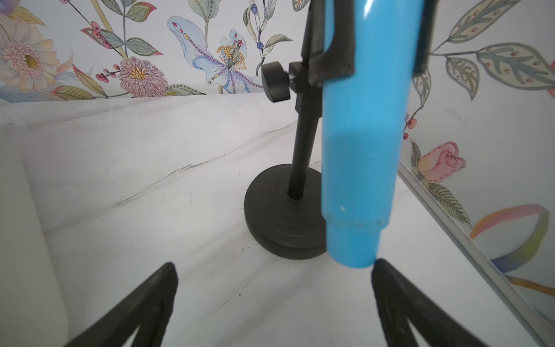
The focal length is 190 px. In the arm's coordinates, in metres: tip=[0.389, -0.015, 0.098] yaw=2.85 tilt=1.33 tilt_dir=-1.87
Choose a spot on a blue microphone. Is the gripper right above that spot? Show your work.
Blue microphone: pixel (360, 150)
Spot straight below the gripper: (268, 326)
Gap right in the image ≈ 0.034 m
Gap up in the image ≈ 0.024 m
Image right, in the arm's axes = (cos(yaw), sin(yaw)) = (cos(2.85), sin(2.85)) = (-0.958, 0.287)
Image up, in the arm's axes = (-sin(yaw), cos(yaw)) = (-0.287, -0.958)
Move = gap right × image right + gap up × image up = 0.034 × (-0.958, 0.287) + 0.024 × (-0.287, -0.958) = (-0.039, -0.013) m
Target = tip + move = (0.389, -0.015) + (-0.039, -0.013) = (0.350, -0.028) m
Length of the move = √((-0.039)² + (-0.013)²) = 0.041 m
Lined up (within 0.02 m)? 0.041 ≥ 0.02, so no
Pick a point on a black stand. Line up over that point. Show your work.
Black stand: pixel (282, 222)
Spot straight below the gripper: (268, 326)
Gap right in the image ≈ 0.012 m
Gap up in the image ≈ 0.075 m
Image right, in the arm's axes = (cos(yaw), sin(yaw)) = (cos(2.85), sin(2.85)) = (-0.958, 0.287)
Image up, in the arm's axes = (-sin(yaw), cos(yaw)) = (-0.287, -0.958)
Move = gap right × image right + gap up × image up = 0.012 × (-0.958, 0.287) + 0.075 × (-0.287, -0.958) = (-0.033, -0.068) m
Target = tip + move = (0.389, -0.015) + (-0.033, -0.068) = (0.356, -0.083) m
Length of the move = √((-0.033)² + (-0.068)²) = 0.076 m
Lined up to begin with (within 0.02 m)? 0.076 ≥ 0.02, so no
